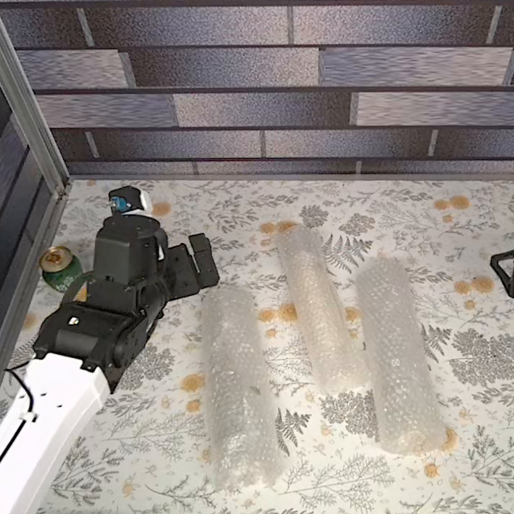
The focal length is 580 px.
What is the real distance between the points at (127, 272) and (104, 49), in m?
0.623
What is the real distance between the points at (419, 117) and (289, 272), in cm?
41.8
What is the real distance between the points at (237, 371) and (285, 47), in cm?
57.4
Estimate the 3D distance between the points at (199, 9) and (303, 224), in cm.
43.9
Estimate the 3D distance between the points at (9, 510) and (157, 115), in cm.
85.5
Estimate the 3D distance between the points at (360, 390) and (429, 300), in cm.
21.8
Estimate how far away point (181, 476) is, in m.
0.848
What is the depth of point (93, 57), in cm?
105.1
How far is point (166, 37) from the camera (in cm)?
102.2
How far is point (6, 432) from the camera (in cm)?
46.1
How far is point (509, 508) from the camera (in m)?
0.822
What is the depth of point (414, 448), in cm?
86.0
